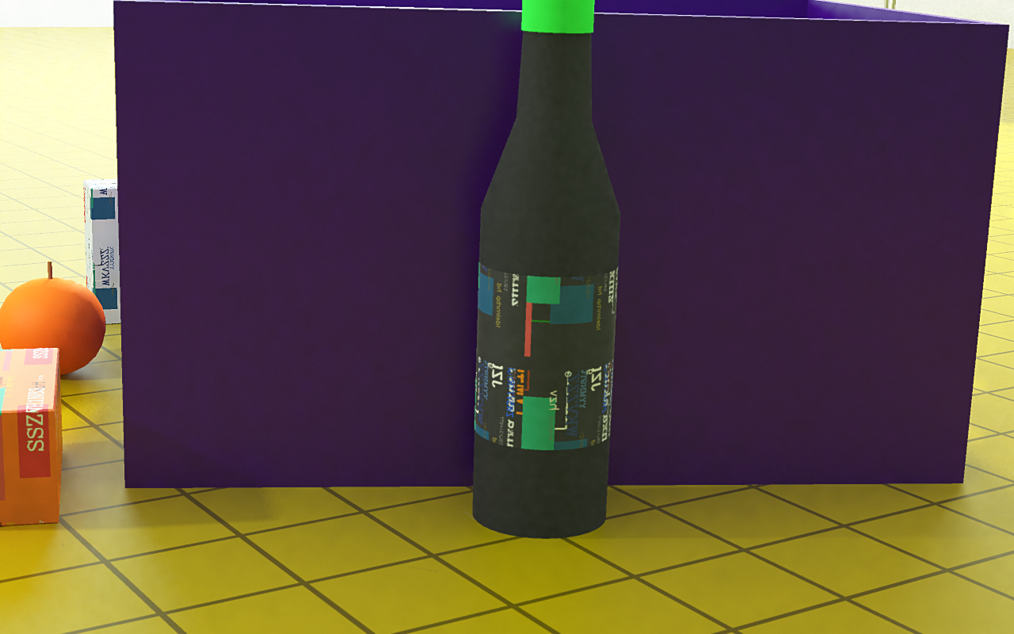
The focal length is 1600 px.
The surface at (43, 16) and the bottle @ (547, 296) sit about three hundred sixty-eight centimetres from each other.
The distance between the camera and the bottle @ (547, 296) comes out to sixty-seven centimetres.
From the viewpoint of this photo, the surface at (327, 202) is seventy-two centimetres away.
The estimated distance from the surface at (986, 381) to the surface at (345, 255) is forty-four centimetres.
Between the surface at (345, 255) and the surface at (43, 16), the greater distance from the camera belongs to the surface at (43, 16).
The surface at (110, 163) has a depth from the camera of one hundred seventy-five centimetres.
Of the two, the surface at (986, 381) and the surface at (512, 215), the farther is the surface at (986, 381).
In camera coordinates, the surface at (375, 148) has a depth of seventy-one centimetres.
